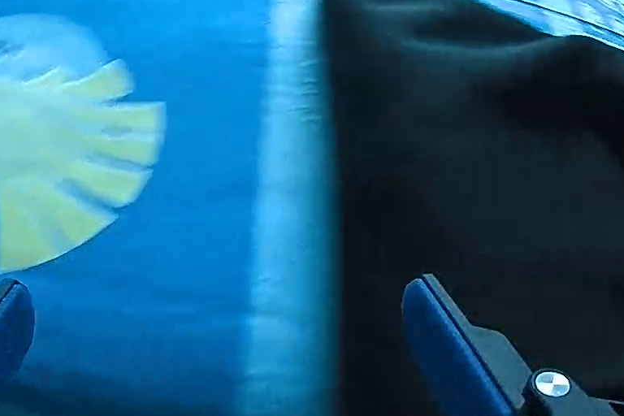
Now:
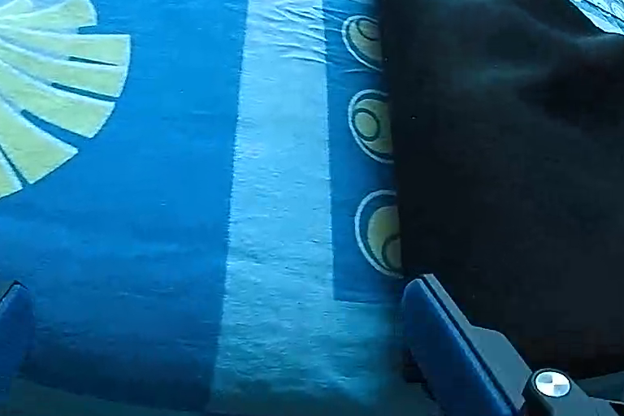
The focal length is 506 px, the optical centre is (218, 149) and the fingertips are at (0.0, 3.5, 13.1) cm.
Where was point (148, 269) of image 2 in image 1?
[175, 326]
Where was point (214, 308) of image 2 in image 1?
[235, 361]
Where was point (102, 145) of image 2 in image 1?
[137, 212]
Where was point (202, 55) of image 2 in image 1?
[228, 123]
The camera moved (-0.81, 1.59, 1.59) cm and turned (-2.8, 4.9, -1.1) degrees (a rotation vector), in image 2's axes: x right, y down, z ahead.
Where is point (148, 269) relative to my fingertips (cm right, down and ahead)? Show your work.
In image 1: (175, 326)
Lens distortion: too large to triangulate
Depth by eye ≈ 15.5 cm
Right of the camera = (x - centre x) * depth / focal length = (148 - 218) * 15.5 / 506 = -2.1 cm
Down from the camera = (y - centre y) * depth / focal length = (269 - 149) * 15.5 / 506 = 3.7 cm
Offset = (right, down, depth) - fingertips = (-2.1, 3.7, 15.5) - (0.0, 3.5, 13.1) = (-2.1, 0.2, 2.4) cm
Would closing now pinch that exact spot? no
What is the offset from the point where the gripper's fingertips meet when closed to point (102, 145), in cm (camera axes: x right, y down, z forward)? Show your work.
In image 1: (137, 212)
Lens distortion: small
Corrected for the turn = (137, 212) rotated by (2.8, -4.9, 1.1) degrees = (91, 186)
Shift in y = 186 - 145 = 41 px
Pixels from centre = 186 - 149 = 37 px
Depth = (focal length * move down - pixels from centre * move ahead) / shift = (506 * 1.59 - 37 * 1.59) / 41 = (804.54 - 58.83) / 41 = 745.71 / 41 = 18.2 cm
Right of the camera = (x - centre x) * depth / focal length = (102 - 218) * 18.2 / 506 = -4.2 cm
Down from the camera = (y - centre y) * depth / focal length = (145 - 149) * 18.2 / 506 = -0.1 cm
Offset = (right, down, depth) - fingertips = (-4.2, -0.1, 18.2) - (0.0, 3.5, 13.1) = (-4.2, -3.6, 5.1) cm
Would closing now pinch that exact spot? no
